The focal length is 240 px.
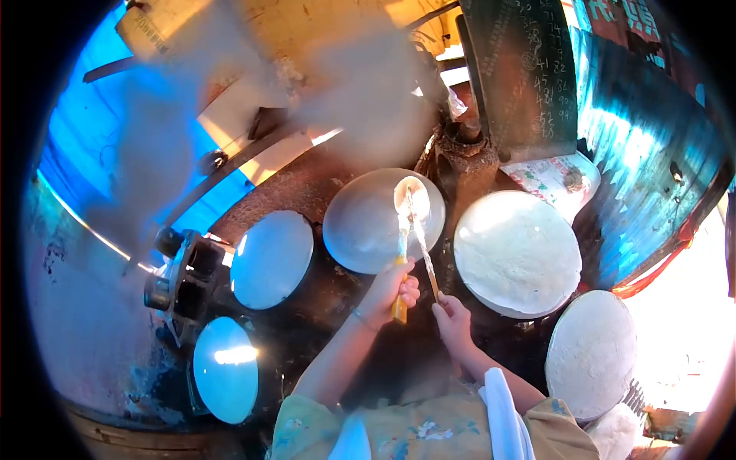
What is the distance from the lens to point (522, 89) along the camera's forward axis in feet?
2.053

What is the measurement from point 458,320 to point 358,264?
1.068ft

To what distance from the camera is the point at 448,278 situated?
1034 mm

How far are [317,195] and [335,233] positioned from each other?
16.17 inches

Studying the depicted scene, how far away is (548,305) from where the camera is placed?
45.7 centimetres

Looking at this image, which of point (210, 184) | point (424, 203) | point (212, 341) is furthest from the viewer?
point (210, 184)

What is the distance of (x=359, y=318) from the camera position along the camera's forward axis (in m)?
0.338

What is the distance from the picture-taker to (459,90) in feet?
2.641

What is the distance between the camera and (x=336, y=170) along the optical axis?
0.951 m

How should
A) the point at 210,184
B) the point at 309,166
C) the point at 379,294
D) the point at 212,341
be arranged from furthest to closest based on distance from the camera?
the point at 309,166 > the point at 210,184 > the point at 212,341 > the point at 379,294

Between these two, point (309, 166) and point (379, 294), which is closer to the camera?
point (379, 294)

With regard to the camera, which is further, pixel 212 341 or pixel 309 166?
pixel 309 166

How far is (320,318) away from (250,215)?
1.860 feet

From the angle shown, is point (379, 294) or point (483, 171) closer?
point (379, 294)

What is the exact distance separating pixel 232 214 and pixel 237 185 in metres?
0.153

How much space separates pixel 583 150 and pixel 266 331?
1558mm

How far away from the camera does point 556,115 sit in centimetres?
66.6

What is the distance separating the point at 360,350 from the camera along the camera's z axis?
13.13 inches

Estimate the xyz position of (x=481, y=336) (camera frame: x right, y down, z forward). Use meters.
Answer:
(0.428, 0.403, 0.917)

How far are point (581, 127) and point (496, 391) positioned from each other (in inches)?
43.96

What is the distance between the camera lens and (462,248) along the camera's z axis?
1.904ft

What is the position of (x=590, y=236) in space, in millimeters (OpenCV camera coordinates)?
(1117, -45, 915)

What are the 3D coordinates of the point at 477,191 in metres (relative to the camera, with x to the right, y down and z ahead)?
(0.365, -0.212, 0.863)
